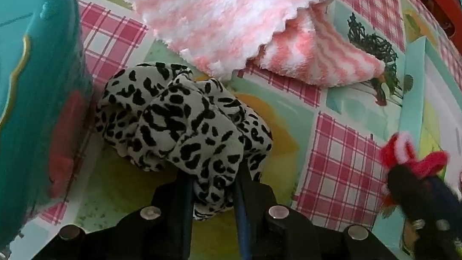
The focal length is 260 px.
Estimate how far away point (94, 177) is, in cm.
11.9
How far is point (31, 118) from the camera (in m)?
0.05
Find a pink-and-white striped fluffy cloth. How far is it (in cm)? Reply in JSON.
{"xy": [223, 6], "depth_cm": 15.5}
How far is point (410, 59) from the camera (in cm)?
22.1
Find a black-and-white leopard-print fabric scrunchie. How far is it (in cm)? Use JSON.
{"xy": [157, 115], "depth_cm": 9.6}
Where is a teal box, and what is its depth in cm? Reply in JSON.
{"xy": [3, 86], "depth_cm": 4.3}
